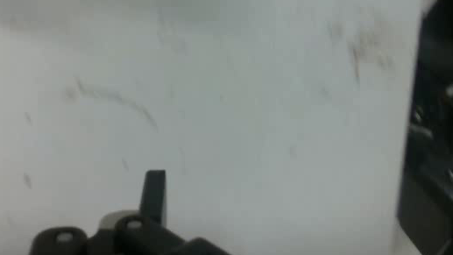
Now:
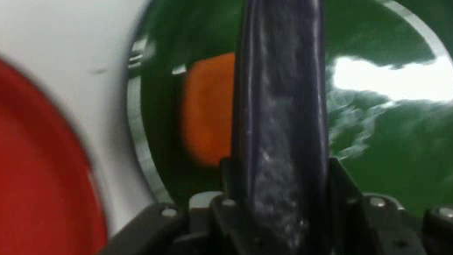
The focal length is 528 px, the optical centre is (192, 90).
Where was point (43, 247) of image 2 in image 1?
out of view
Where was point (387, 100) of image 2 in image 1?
out of view
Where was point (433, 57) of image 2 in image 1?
out of view
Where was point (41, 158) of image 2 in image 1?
out of view
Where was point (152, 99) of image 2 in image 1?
out of view
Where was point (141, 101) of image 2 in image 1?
out of view
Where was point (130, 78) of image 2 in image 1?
out of view
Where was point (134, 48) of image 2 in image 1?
out of view
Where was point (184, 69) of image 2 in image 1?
out of view
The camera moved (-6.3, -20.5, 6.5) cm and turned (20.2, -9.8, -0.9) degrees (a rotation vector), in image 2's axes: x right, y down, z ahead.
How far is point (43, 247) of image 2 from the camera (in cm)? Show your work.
In image 1: out of view, so can't triangulate
Estimated depth ≈ 28.6 cm
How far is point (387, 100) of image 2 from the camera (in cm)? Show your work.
In image 1: out of view, so can't triangulate
Estimated depth ≈ 30.1 cm
